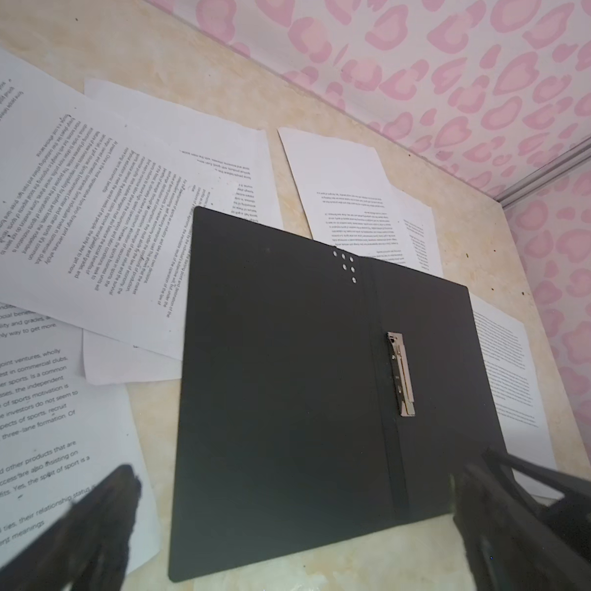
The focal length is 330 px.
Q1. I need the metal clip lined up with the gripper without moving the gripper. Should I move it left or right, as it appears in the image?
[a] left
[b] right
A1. [a] left

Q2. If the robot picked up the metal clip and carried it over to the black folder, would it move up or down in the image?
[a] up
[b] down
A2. [b] down

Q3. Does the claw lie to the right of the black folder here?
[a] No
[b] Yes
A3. [a] No

